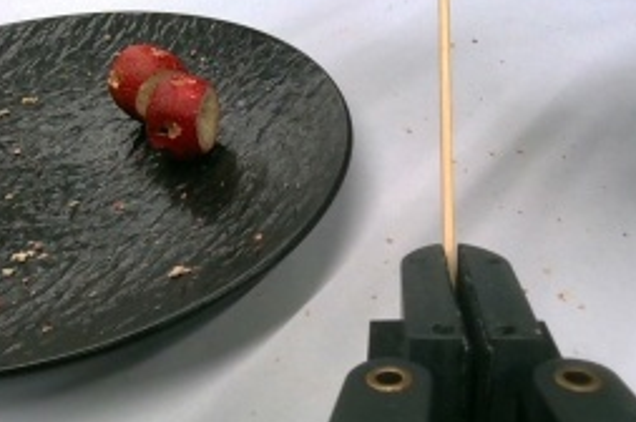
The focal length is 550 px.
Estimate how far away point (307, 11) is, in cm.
33.2
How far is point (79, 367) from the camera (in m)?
0.160
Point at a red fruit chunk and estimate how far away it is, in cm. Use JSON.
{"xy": [142, 61], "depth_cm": 21.0}
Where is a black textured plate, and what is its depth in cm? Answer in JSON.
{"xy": [26, 247], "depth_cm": 17.7}
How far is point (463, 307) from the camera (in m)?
0.094
